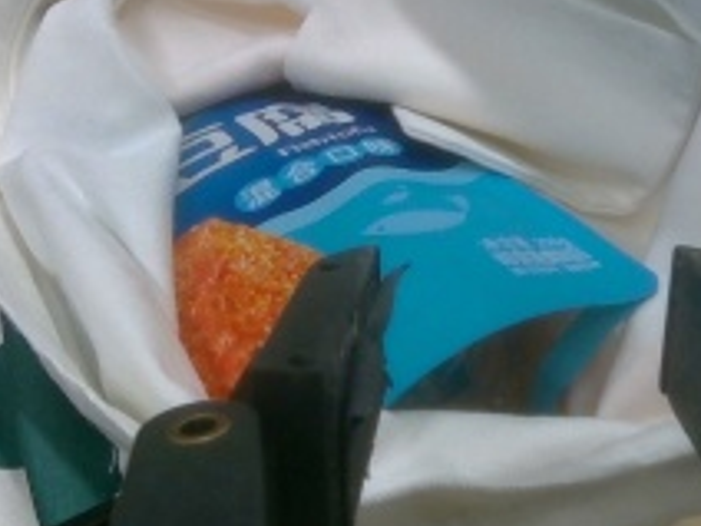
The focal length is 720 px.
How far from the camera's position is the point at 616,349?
20.2cm

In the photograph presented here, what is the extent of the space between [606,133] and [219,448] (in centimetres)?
21.3

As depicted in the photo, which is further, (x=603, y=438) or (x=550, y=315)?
(x=550, y=315)

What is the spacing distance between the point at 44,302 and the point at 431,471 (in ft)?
0.431

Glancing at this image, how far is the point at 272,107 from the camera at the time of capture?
285 millimetres

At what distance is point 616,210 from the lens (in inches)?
9.91

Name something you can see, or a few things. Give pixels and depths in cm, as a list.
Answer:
- packet (421, 243): 19.6 cm

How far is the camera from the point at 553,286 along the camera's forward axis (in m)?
0.191

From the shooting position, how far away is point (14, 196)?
22.7 centimetres

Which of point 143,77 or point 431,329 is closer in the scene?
point 431,329

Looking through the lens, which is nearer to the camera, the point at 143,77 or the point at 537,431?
the point at 537,431

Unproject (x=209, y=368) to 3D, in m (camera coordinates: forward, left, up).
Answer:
(0.194, 0.035, -0.027)

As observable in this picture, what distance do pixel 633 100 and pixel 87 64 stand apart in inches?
7.46

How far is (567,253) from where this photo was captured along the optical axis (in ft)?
0.674

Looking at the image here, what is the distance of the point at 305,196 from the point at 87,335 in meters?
0.075

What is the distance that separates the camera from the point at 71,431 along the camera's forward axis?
20.6cm

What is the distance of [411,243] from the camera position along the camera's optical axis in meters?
0.196

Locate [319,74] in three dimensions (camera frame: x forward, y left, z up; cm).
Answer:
(28.7, 1.1, 7.4)
